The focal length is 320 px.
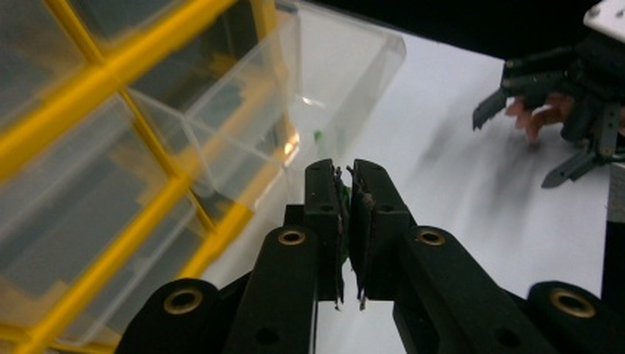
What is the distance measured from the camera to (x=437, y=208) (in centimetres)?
34.5

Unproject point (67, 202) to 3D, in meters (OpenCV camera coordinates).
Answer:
(-0.129, 0.013, 0.166)

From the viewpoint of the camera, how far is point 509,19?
120.4cm

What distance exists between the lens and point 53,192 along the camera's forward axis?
144 mm

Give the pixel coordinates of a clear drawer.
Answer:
[325, 89]

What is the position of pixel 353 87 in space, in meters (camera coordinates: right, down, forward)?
(0.021, -0.046, 0.164)

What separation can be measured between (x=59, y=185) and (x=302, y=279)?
0.14 m

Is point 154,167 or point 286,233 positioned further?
point 154,167

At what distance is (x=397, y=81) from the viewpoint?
1.504ft

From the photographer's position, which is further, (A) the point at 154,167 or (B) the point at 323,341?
(B) the point at 323,341

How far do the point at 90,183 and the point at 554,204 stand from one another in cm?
42.2

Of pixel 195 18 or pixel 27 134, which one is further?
pixel 195 18

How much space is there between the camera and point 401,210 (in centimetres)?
7.9

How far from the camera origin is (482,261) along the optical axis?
31.2cm

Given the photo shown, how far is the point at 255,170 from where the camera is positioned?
15.9cm

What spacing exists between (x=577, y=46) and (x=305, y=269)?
347 mm

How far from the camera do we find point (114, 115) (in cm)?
16.0

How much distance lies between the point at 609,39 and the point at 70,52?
0.36 m
